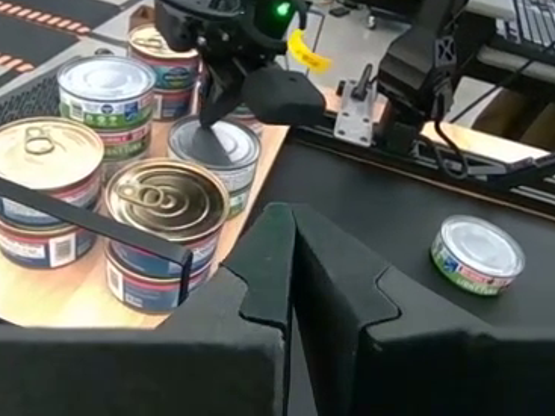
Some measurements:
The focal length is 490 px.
[request] Does the TCP fall short of the blue-and-red labelled can at pixel 148,294 after 8.1 centimeters along its heading? Write 1 for yes and 0 for no.
[reply] 1
[request] Lateral shift needed to align the end effector with the blue-and-red labelled can at pixel 148,294 (centimeters)? Round it.
[reply] Best guess: 7 centimeters left.
